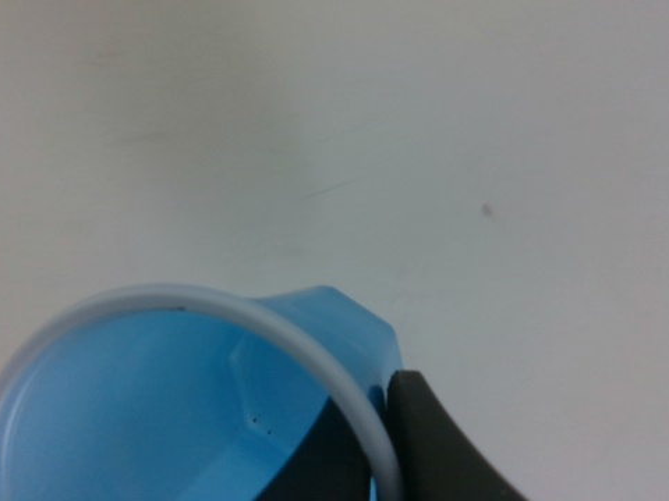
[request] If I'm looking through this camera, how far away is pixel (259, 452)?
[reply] 7.3 in
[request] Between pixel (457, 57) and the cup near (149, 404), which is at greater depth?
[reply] pixel (457, 57)
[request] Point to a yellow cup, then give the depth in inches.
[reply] not in the image
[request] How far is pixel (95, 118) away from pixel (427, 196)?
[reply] 5.3 in
